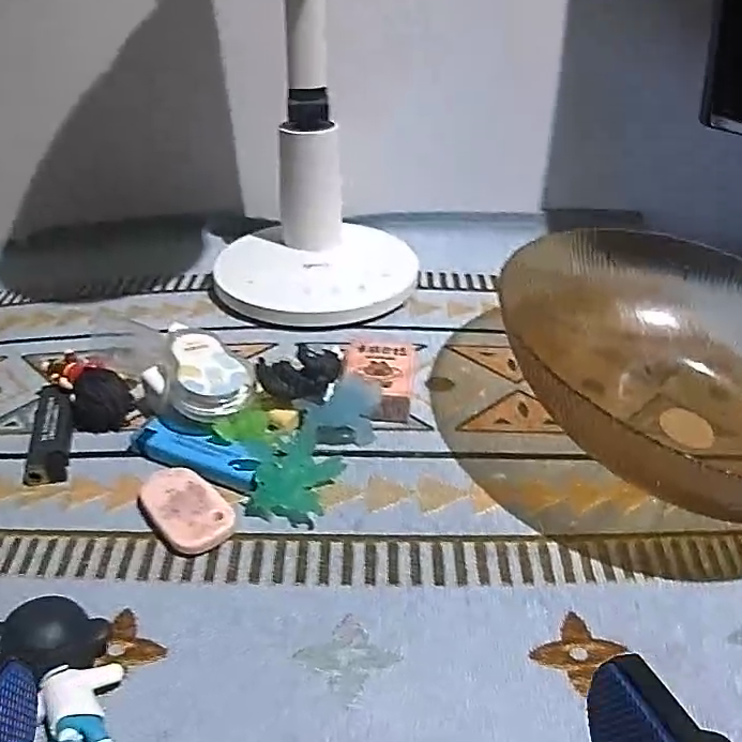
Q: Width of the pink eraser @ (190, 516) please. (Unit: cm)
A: About 3.6 centimeters.
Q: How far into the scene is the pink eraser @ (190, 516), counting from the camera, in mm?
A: About 312 millimeters.
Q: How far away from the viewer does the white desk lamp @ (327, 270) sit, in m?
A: About 0.478 meters.
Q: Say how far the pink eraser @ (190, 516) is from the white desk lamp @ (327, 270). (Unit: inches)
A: About 9.8 inches.
